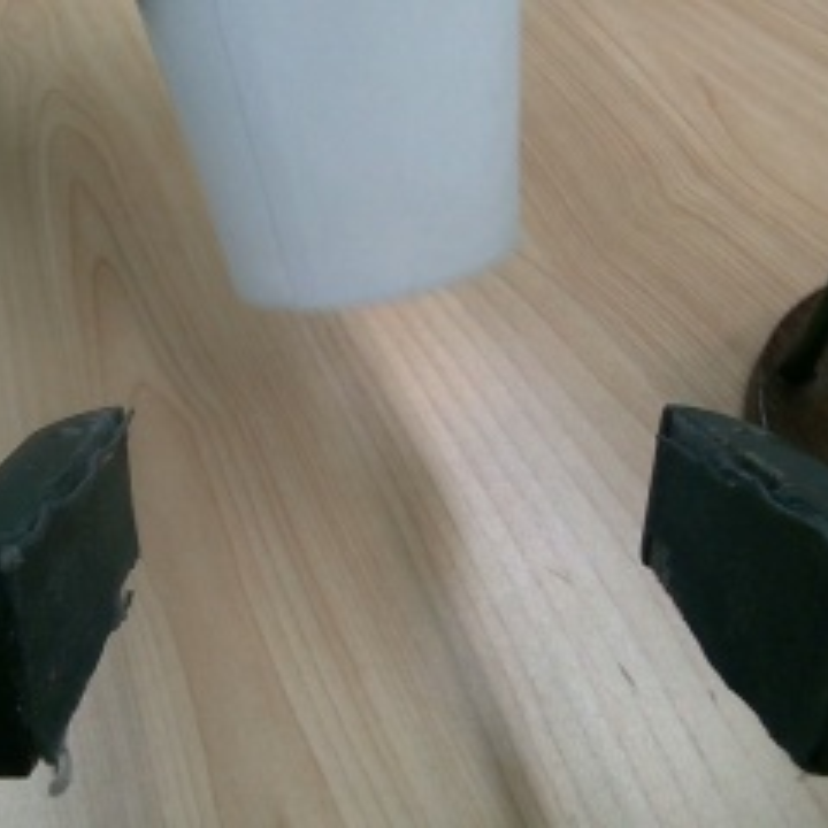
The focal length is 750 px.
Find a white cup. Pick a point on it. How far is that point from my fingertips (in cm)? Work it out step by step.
Where the fingertips would meet: at (389, 457), depth ≈ 11.2 cm
White cup: at (350, 94), depth ≈ 10.9 cm
Ahead = object depth - fingertip depth = 10.9 - 11.2 = -0.3 cm
Right of the fingertips ≈ -0.6 cm
Down from the fingertips ≈ -5.3 cm
Straight-line distance = √(ahead² + right² + down²) = √((-0.3)² + (-0.6)² + (-5.3)²) = 5.3 cm
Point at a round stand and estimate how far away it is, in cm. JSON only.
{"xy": [805, 412], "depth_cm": 17.9}
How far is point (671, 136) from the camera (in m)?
0.257
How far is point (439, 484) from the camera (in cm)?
19.4
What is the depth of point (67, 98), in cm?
31.7
